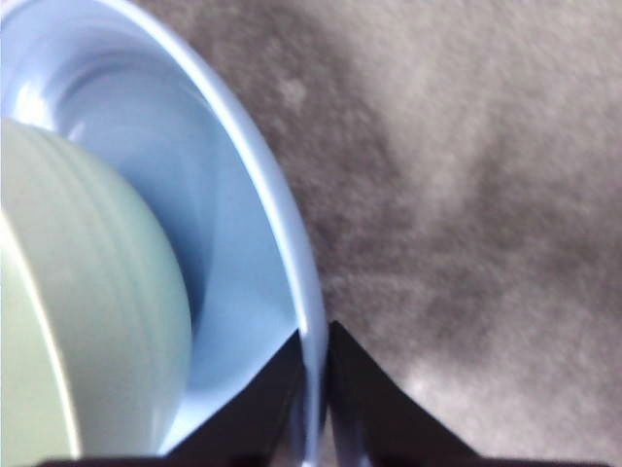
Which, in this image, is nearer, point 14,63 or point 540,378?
point 540,378

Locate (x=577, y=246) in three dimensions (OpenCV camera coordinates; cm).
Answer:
(5.5, 0.3, 9.3)

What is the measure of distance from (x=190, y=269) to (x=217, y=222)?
0.02 m

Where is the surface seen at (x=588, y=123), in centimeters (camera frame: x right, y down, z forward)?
(5.4, -2.2, 8.8)

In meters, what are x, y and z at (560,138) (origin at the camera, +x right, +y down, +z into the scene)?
(0.050, -0.019, 0.091)

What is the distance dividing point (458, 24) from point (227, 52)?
67mm

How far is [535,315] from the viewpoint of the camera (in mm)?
100

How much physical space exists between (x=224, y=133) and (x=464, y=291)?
0.08 metres

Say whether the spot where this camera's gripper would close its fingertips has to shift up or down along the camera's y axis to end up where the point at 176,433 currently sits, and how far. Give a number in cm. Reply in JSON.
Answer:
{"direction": "down", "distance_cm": 4.2}

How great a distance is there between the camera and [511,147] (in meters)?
0.10

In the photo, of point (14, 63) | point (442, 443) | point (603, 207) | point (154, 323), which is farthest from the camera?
point (14, 63)

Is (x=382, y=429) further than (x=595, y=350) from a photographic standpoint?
No

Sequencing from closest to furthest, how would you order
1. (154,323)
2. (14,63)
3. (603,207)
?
(603,207), (154,323), (14,63)

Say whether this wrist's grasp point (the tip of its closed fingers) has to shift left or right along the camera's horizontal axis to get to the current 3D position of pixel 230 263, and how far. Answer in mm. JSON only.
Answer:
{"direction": "left", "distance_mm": 29}

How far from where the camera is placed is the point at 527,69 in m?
0.09

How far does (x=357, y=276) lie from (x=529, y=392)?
0.164 feet

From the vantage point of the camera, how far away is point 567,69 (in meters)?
0.09

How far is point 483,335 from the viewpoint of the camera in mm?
107

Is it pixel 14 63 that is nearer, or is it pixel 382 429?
pixel 382 429

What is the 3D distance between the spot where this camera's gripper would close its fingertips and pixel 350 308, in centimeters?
1.1

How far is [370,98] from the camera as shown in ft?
0.36

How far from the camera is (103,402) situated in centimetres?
9.3

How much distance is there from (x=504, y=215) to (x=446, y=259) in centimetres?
1.7

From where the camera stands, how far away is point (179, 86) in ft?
0.43

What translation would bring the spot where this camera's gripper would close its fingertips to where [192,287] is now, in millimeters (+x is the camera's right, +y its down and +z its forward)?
(-44, -11, 26)

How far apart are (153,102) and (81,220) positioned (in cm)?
5.6

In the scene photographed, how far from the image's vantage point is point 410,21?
103 mm
